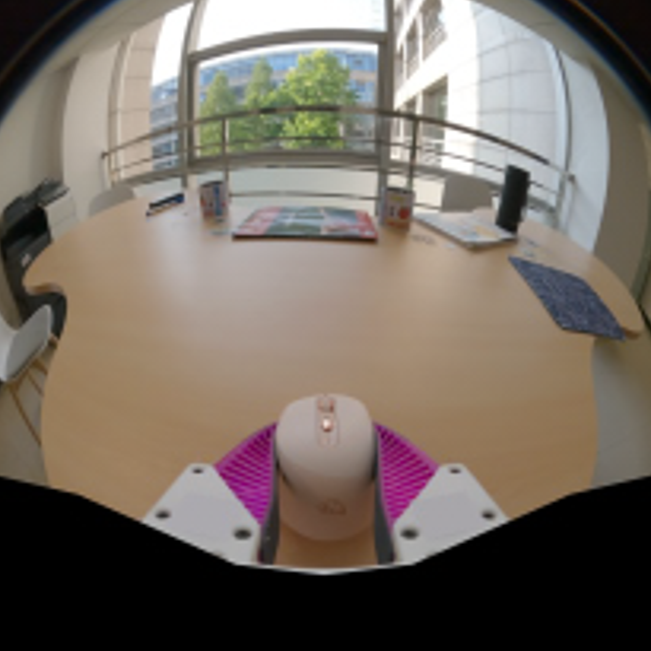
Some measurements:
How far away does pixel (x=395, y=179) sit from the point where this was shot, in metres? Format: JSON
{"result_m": 1.690}
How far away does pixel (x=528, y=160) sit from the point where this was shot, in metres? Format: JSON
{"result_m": 1.400}
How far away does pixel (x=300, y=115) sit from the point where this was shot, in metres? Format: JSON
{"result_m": 1.464}
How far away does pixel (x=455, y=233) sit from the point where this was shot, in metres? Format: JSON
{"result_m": 0.544}
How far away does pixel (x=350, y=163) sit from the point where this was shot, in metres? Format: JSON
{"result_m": 1.672}
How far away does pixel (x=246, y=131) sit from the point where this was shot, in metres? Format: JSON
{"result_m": 1.552}
